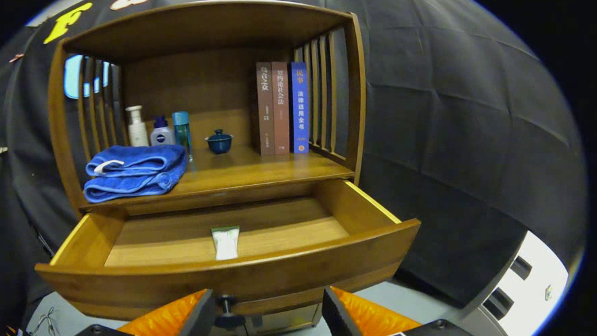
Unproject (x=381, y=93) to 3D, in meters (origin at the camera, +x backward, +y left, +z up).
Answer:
(-0.861, -0.360, 0.377)

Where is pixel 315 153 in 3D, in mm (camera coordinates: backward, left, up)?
(-547, -43, 42)

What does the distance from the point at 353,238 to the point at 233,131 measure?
526mm

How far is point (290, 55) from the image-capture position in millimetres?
612

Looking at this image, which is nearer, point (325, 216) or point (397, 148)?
point (325, 216)

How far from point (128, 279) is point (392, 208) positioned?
95.4 cm

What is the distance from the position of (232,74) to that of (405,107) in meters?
0.643

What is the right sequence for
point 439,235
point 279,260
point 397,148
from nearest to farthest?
point 279,260 → point 439,235 → point 397,148

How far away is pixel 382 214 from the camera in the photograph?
304 millimetres

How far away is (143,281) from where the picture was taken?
140 mm

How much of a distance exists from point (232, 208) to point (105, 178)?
0.915 ft

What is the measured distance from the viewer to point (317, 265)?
20.3cm

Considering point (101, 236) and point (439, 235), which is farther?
point (439, 235)

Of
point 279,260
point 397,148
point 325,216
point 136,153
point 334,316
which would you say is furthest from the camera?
point 397,148

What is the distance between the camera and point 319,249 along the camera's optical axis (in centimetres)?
19.7

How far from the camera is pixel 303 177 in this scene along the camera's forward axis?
1.253 feet

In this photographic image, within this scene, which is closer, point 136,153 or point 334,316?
point 334,316

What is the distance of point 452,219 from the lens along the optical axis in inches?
25.75

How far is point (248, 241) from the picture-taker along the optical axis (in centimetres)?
35.6

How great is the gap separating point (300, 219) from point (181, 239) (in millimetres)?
238

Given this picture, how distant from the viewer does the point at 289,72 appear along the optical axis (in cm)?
48.5

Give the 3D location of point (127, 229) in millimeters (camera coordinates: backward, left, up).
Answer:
(-354, 365, -138)

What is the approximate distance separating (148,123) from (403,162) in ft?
2.996
